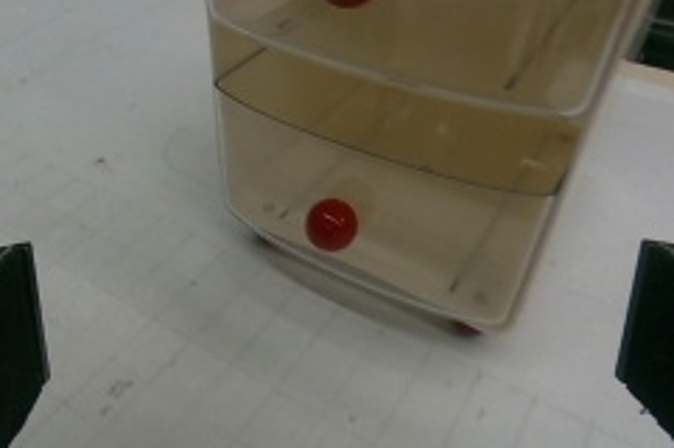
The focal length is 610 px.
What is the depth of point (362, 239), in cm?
21.5
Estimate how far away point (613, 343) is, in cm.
22.8
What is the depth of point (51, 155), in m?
0.328
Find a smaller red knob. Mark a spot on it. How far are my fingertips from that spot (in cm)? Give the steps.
Where the fingertips would meet: pixel (313, 275), depth ≈ 11.2 cm
Smaller red knob: pixel (334, 225), depth ≈ 19.5 cm
Forward = object depth − fingertip depth = 19.5 − 11.2 = 8.3 cm
Right of the fingertips ≈ 1.3 cm
Down from the fingertips ≈ -1.1 cm
Total distance = √(forward² + right² + down²) = √(8.3² + 1.3² + (-1.1)²) = 8.5 cm
